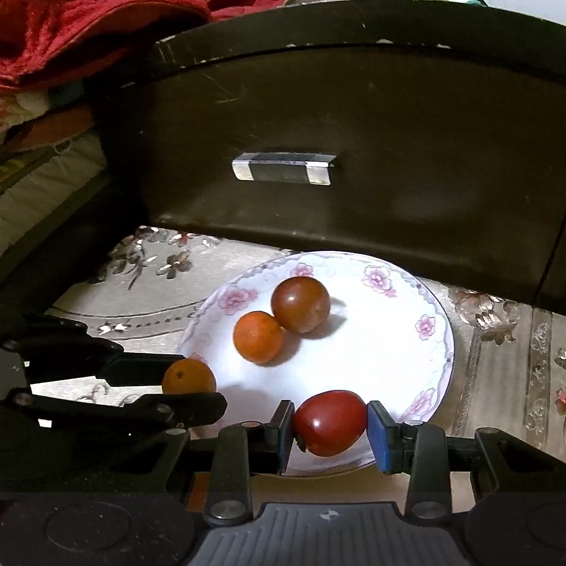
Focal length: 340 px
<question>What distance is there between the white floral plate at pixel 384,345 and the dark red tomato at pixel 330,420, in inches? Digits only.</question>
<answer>4.6</answer>
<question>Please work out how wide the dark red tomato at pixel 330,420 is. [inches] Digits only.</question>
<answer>1.1</answer>
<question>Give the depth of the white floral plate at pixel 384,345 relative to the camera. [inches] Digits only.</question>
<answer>9.3</answer>
